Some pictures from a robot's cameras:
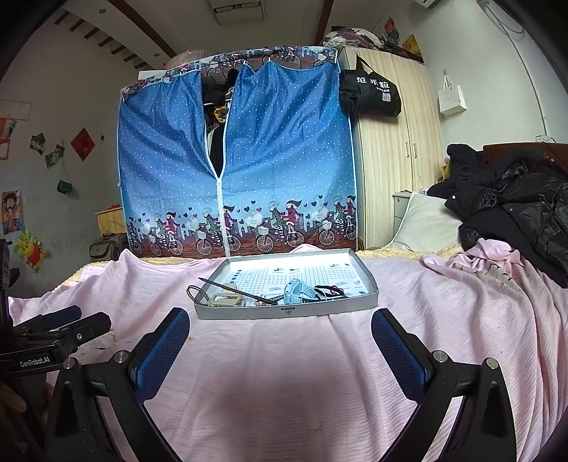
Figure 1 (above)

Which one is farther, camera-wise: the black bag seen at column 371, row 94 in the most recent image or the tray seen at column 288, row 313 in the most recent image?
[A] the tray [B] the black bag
B
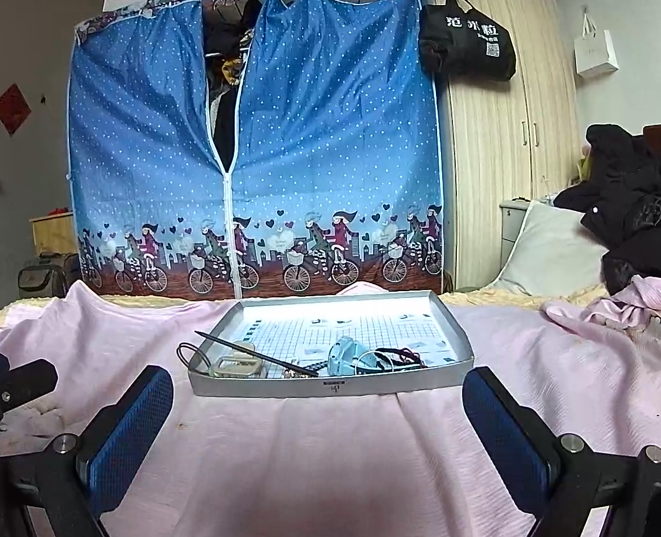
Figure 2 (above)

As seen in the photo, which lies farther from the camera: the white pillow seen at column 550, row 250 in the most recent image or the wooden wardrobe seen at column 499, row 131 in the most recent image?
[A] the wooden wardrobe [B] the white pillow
A
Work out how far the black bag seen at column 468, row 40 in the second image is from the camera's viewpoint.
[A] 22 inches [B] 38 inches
B
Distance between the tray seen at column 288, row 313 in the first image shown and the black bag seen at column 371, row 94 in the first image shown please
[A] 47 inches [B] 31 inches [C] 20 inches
A
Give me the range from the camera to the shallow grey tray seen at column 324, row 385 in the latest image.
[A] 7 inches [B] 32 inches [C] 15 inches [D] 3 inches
C
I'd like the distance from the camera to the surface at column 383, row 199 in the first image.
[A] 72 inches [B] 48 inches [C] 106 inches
B
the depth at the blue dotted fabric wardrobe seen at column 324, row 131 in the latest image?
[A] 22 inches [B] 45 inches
B
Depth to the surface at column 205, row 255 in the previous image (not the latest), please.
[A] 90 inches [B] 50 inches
B
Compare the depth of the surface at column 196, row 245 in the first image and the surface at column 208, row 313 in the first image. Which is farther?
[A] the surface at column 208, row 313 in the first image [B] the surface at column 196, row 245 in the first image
B
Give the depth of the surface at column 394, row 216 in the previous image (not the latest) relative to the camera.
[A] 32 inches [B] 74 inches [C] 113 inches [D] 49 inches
D
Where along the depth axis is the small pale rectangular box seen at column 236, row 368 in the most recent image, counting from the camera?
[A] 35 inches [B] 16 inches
B
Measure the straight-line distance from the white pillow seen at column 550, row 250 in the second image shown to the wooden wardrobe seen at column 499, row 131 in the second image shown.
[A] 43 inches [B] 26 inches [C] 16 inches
B
